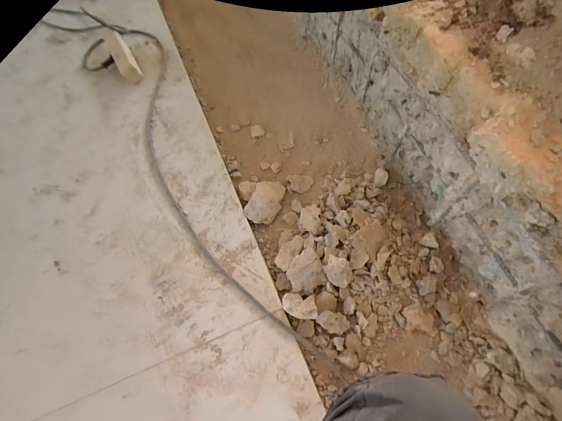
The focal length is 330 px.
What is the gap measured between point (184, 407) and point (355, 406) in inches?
15.26

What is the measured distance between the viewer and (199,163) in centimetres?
79.0

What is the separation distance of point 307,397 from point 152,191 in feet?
1.794

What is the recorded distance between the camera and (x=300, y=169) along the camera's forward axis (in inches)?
31.10

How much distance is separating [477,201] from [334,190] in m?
0.282

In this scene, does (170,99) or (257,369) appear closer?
(257,369)

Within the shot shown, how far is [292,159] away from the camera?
80.5 cm

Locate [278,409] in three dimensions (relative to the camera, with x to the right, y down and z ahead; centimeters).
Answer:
(-0.4, 34.4, 57.0)

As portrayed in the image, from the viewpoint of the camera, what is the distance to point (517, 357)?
0.557m

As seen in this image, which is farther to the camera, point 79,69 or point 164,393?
point 79,69

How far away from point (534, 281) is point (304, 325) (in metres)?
0.379

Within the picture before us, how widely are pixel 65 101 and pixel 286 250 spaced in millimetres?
736

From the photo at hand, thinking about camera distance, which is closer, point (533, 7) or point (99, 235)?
point (533, 7)

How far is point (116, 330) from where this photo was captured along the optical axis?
0.682 meters

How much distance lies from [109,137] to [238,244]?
461 mm

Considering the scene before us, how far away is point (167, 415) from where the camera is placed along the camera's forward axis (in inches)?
23.07

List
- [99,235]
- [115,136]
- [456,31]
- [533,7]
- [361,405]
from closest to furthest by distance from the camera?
[361,405]
[533,7]
[456,31]
[99,235]
[115,136]

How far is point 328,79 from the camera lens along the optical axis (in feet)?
2.912

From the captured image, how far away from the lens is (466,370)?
0.575 metres

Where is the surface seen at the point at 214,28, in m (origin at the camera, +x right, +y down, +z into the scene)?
(-0.205, -0.563, 1.022)

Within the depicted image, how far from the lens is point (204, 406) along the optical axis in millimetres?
585

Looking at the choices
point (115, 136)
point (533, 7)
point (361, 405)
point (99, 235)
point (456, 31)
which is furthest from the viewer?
point (115, 136)

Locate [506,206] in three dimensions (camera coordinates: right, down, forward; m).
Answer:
(0.344, -0.006, 0.504)
